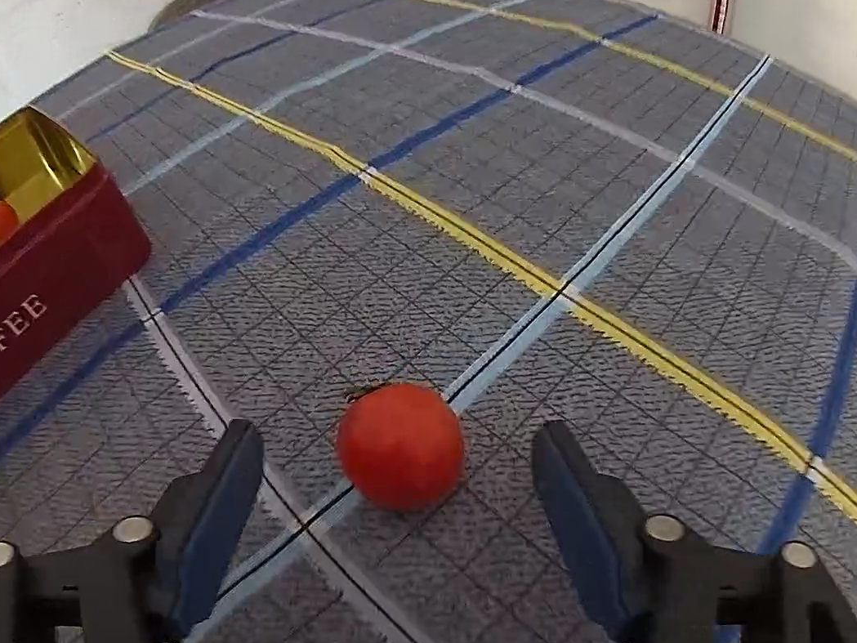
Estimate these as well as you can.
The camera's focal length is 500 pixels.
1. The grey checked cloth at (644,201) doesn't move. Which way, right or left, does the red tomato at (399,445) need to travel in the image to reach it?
Right
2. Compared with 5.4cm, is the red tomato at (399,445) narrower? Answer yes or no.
Yes
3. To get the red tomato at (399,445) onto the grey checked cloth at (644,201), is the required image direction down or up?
Up
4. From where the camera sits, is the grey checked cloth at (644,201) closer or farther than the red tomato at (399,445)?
Farther
